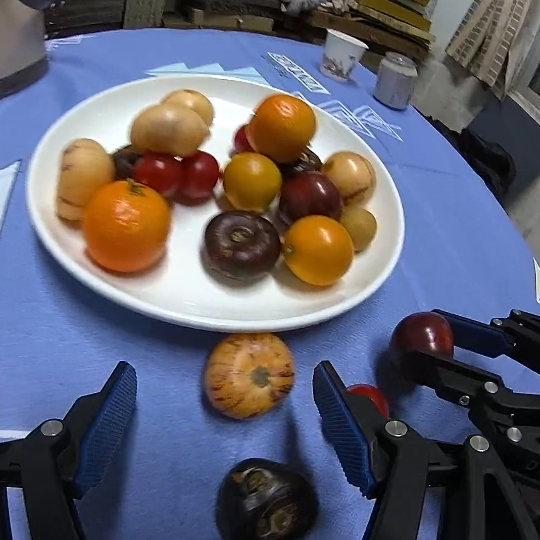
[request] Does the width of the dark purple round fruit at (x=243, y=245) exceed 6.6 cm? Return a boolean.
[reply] False
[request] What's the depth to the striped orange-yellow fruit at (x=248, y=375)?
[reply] Depth: 12.2 cm.
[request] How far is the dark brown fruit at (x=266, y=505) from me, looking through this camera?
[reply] The camera is 9.9 cm from the dark brown fruit at (x=266, y=505).
